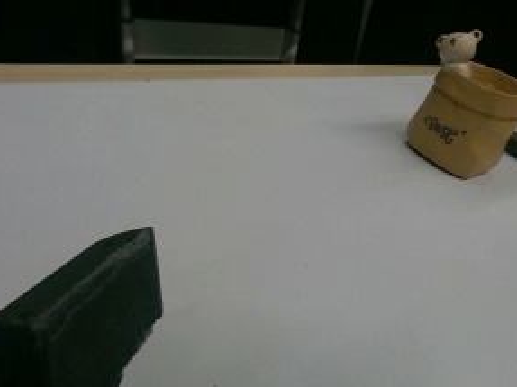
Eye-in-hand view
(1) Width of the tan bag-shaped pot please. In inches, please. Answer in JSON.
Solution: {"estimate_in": 3.0}
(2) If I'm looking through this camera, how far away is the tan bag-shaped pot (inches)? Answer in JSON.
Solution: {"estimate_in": 12.0}
